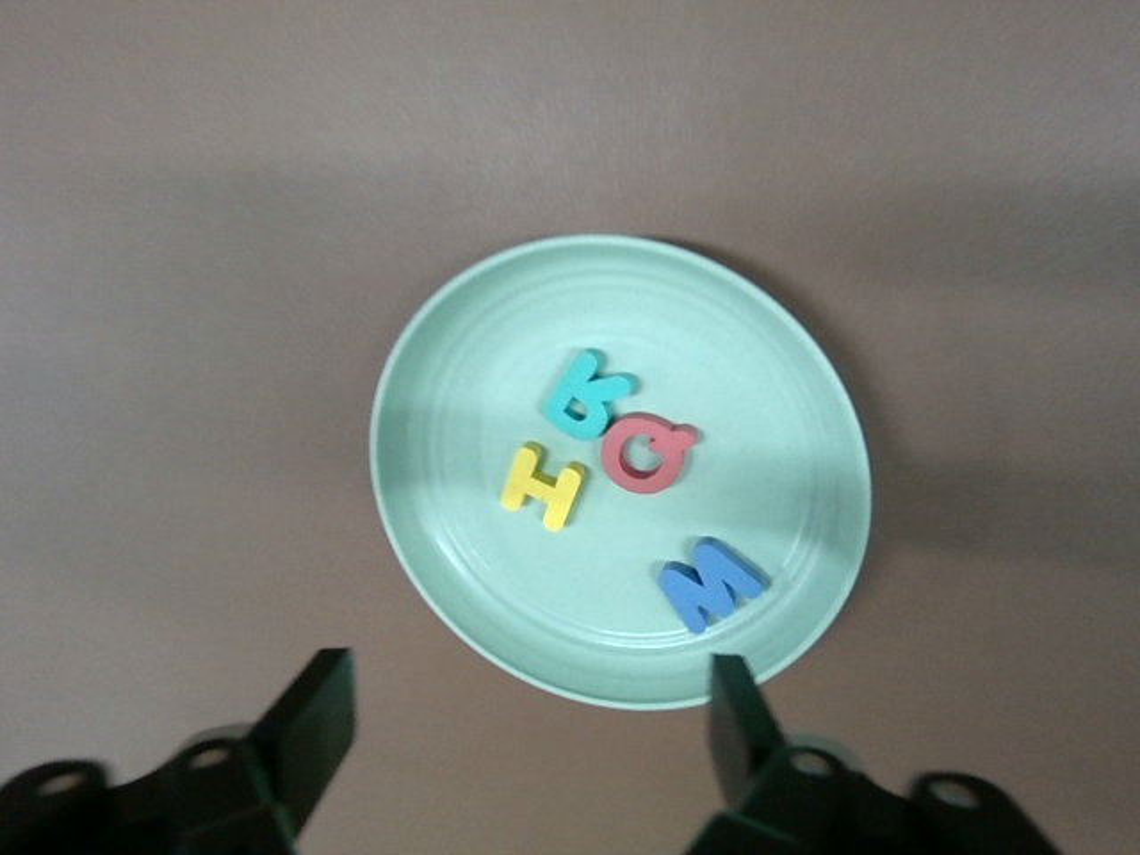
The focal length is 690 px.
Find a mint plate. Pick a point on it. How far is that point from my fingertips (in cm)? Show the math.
Where the fingertips would meet: at (532, 696), depth: about 16.4 cm
Mint plate: at (535, 606), depth: about 31.7 cm
Ahead = object depth - fingertip depth = 31.7 - 16.4 = 15.3 cm
Right of the fingertips: about -0.8 cm
Down from the fingertips: about 1.6 cm
Total distance = sqrt(ahead^2 + right^2 + down^2) = sqrt(15.3^2 + (-0.8)^2 + 1.6^2) = 15.4 cm
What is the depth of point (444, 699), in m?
0.36
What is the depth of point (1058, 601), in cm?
25.9
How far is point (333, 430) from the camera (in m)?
0.33
